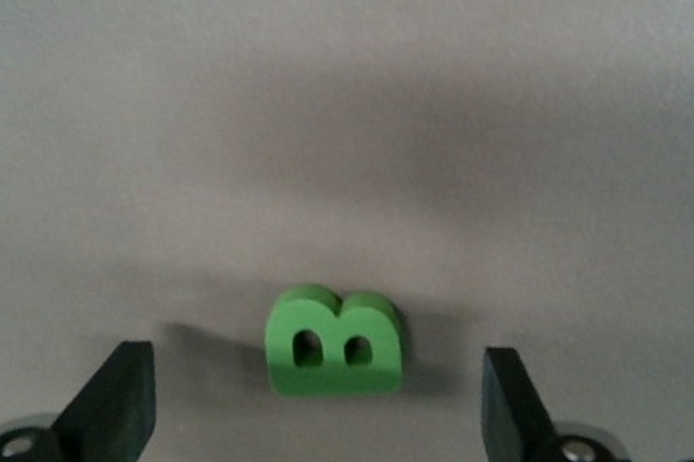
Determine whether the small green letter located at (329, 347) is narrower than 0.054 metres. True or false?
true

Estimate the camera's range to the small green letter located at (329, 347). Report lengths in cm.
15.3 centimetres

